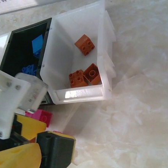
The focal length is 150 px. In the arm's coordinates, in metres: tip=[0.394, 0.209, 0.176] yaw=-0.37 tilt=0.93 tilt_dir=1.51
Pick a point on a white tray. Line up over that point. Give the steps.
White tray: at (102, 46)
Spot straight below the gripper: (146, 156)
Offset right in the picture ~ -0.039 m
Offset up in the picture ~ 0.162 m
Picture right, in the arm's axes = (cos(yaw), sin(yaw)) = (cos(-0.37), sin(-0.37)) = (0.932, -0.362)
Picture up, in the arm's axes = (-sin(yaw), cos(yaw)) = (0.362, 0.932)
Move = offset right * picture right + offset up * picture up = -0.039 * (0.932, -0.362) + 0.162 * (0.362, 0.932) = (0.022, 0.165) m
Target = tip + move = (0.394, 0.209) + (0.022, 0.165) = (0.416, 0.374) m
Distance to move = sqrt(0.022**2 + 0.165**2) = 0.166 m
Lined up already (within 0.02 m)? 0.166 >= 0.02, so no
